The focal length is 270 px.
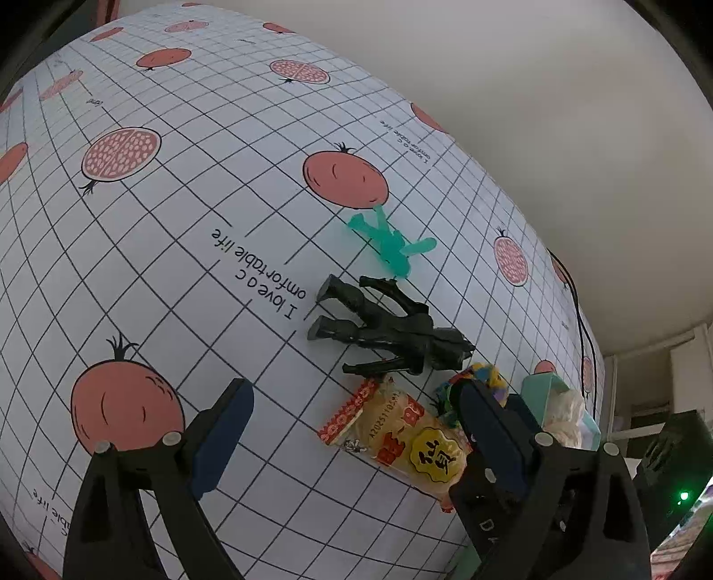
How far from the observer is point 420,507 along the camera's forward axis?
0.14 m

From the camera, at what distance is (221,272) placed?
0.14 meters

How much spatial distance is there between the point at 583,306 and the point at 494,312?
391 millimetres

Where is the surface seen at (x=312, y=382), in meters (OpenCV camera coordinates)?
(-0.023, 0.040, 0.141)

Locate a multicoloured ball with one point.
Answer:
(484,375)

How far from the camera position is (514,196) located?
37.6 cm

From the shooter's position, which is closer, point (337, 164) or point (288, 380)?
point (288, 380)

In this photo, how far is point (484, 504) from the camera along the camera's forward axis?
7.7 centimetres

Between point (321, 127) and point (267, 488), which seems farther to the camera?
point (321, 127)

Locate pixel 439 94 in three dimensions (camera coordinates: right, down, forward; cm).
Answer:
(12.9, -32.8, 31.4)

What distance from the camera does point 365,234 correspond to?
0.602 feet

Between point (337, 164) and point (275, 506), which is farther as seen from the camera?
point (337, 164)

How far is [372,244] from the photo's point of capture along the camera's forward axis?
184 mm

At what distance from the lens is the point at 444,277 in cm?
20.6

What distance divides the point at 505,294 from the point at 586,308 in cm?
37.2

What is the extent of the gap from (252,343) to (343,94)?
0.884 ft

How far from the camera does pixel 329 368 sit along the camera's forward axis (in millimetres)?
147

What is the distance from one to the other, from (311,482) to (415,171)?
259 millimetres
